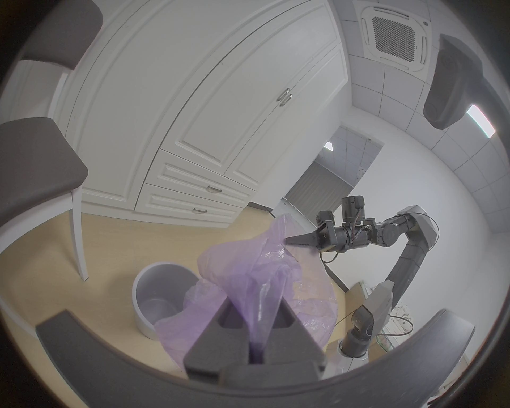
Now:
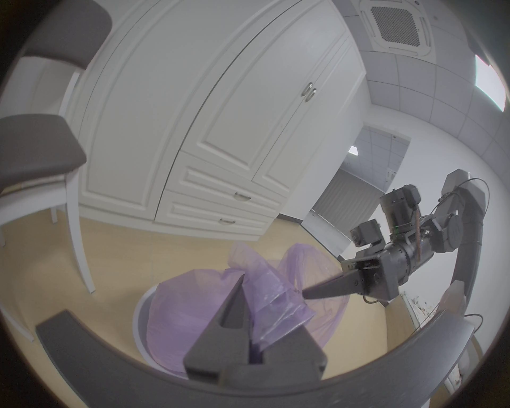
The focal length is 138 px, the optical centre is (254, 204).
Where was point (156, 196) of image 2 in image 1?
[136, 189]
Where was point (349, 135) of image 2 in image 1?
[325, 133]
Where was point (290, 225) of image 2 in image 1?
[260, 213]
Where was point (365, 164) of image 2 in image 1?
[338, 160]
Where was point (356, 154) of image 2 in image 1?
[331, 149]
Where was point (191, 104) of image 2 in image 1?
[171, 107]
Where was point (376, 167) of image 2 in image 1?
[349, 164]
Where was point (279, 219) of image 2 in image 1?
[249, 207]
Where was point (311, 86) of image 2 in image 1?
[288, 91]
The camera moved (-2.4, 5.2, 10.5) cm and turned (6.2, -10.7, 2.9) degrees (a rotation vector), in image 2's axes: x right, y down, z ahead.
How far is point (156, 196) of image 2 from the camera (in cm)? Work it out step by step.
Match in image 1: (136, 189)
Lens distortion: too large to triangulate
Estimated depth ≈ 52.2 cm
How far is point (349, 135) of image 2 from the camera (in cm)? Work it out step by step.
Match in image 1: (325, 133)
Lens distortion: too large to triangulate
Estimated depth ≈ 196.6 cm
